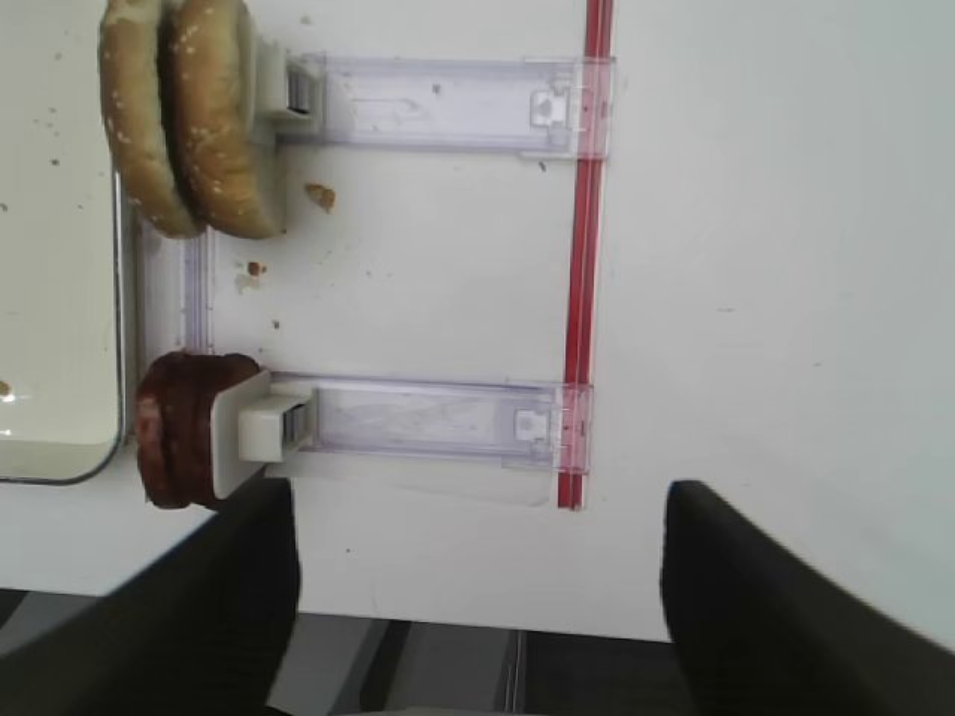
The tray at (60, 375) on the left side of the tool?
A: Yes
B: No
A
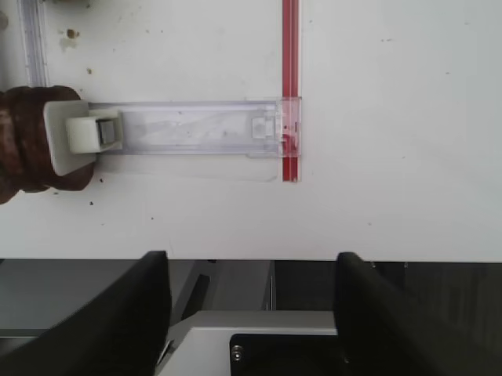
The patties at (23, 141) on the left side of the tool?
A: No
B: Yes
B
